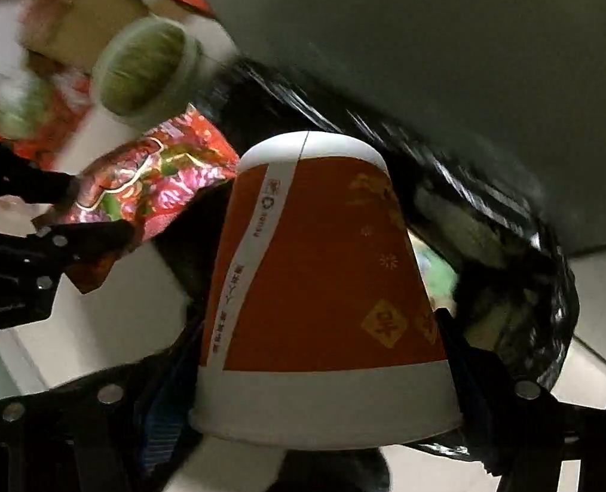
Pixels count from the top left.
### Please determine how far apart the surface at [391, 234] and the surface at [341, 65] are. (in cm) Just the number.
18.9

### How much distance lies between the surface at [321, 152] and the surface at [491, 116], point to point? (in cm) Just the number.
12.0

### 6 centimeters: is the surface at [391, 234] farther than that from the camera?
Yep.

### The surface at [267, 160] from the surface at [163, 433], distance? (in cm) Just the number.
8.8

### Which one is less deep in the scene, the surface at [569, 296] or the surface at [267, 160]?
surface at [267, 160]

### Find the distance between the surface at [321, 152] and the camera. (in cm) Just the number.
11.6

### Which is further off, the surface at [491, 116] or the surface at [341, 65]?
surface at [341, 65]

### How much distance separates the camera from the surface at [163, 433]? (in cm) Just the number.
7.4

